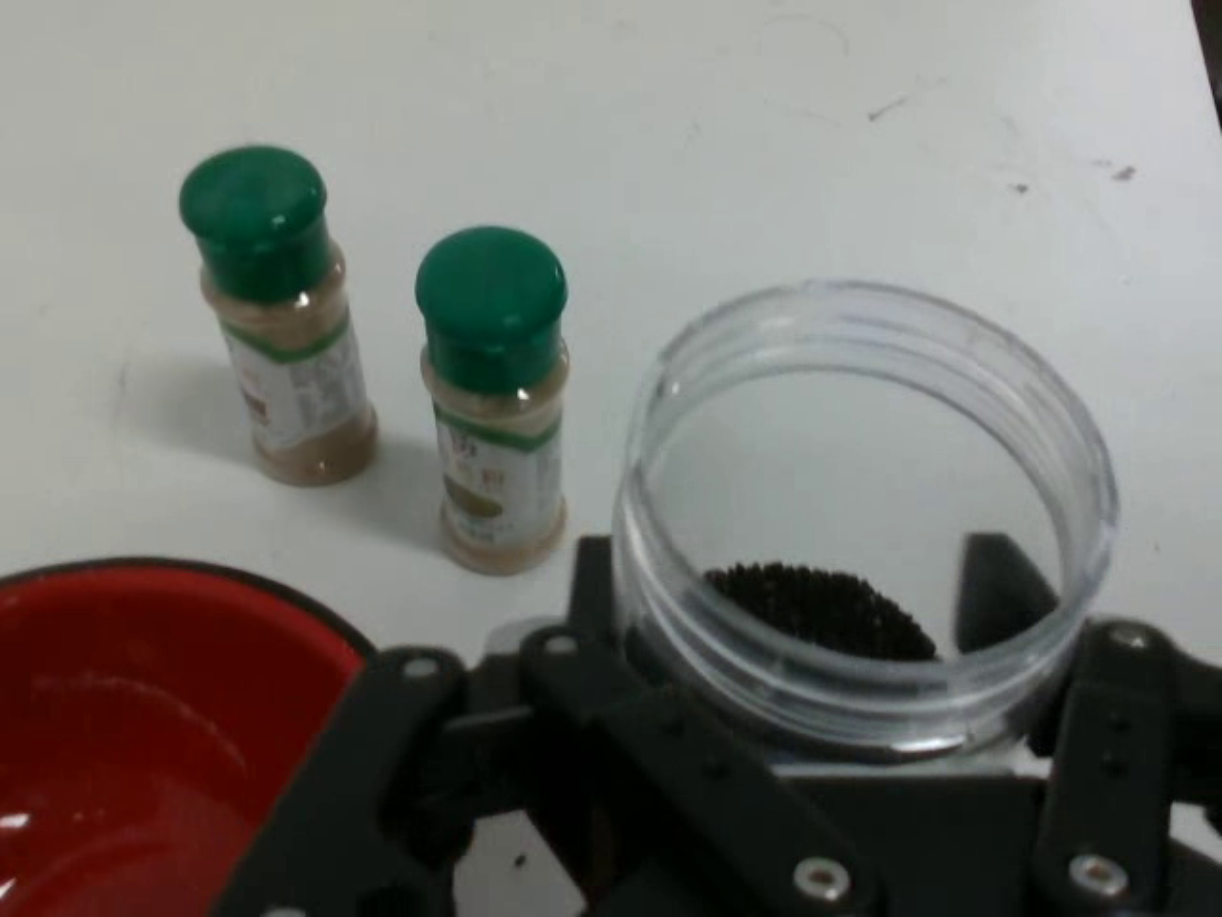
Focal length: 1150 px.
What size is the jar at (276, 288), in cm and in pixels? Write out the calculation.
True span ≈ 10.6 cm
Opposite edges: (238, 147), (330, 482)
Apparent span = √((330 - 238)² + (482 - 147)²) = 347 px
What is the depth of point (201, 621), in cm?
27.0
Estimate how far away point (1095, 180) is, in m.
0.47
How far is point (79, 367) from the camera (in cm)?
39.2
